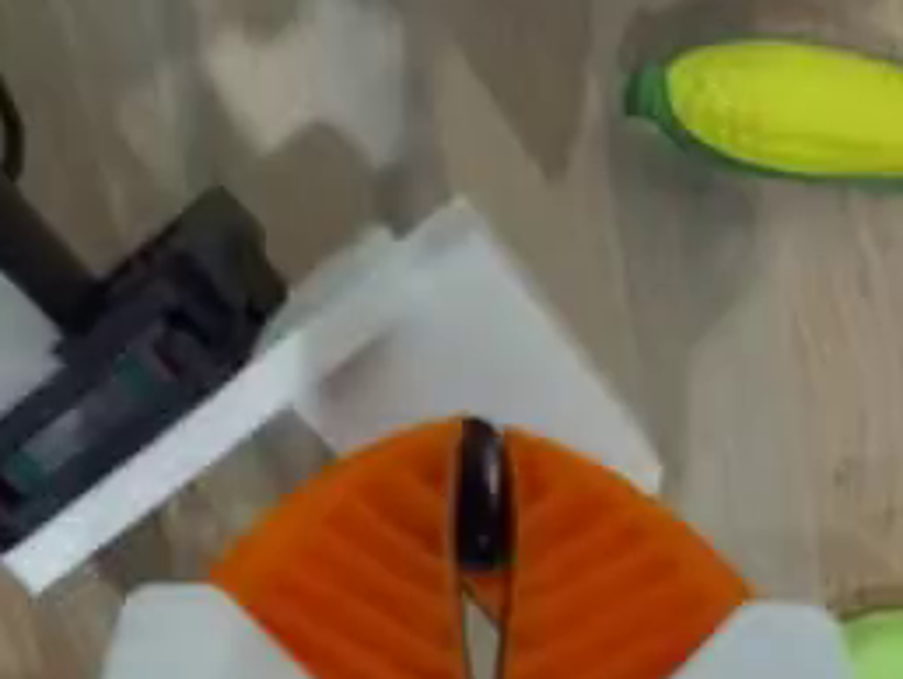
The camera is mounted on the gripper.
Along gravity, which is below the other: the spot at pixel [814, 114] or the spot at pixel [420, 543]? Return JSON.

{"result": "spot at pixel [814, 114]"}

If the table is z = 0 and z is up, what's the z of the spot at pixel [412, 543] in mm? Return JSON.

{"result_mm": 233}

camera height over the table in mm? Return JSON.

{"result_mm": 359}

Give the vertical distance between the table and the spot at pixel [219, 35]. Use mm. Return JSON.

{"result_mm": 0}

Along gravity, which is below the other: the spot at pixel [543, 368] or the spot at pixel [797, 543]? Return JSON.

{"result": "spot at pixel [797, 543]"}

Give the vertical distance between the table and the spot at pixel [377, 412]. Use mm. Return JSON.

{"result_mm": 175}

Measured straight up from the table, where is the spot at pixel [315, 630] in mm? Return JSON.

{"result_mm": 249}

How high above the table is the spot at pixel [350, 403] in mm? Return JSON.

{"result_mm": 176}

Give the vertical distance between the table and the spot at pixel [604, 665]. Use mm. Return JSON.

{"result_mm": 250}

